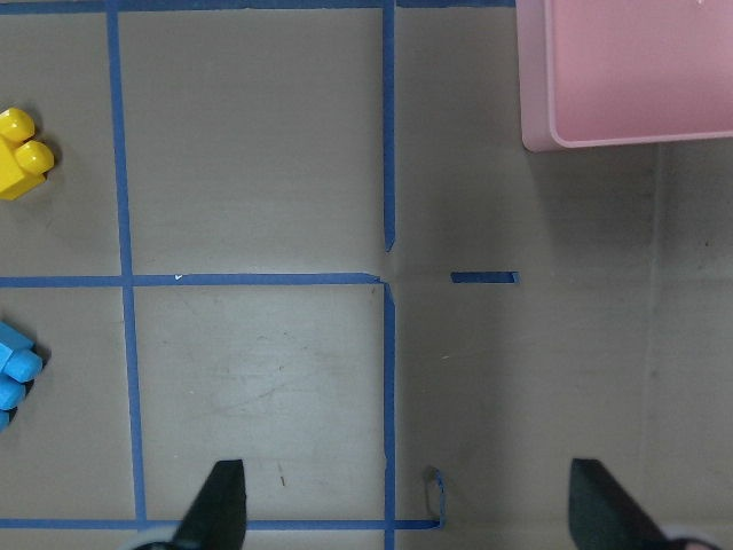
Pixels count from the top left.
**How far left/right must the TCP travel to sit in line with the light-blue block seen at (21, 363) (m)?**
0.325 metres left.

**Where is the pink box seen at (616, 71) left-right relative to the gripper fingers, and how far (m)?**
Close to 0.199 metres right.

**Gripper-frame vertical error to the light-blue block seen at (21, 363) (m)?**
You'd move 0.054 metres down.

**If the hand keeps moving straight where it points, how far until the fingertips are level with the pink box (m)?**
Roughly 0.325 metres ahead of the tips.

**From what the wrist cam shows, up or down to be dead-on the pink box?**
Nudge it up.

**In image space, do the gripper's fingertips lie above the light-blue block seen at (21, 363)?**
No.

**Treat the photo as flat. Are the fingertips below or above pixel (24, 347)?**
In the photo, the fingertips are below pixel (24, 347).

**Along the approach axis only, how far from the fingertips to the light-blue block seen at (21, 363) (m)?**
Roughly 0.304 metres.

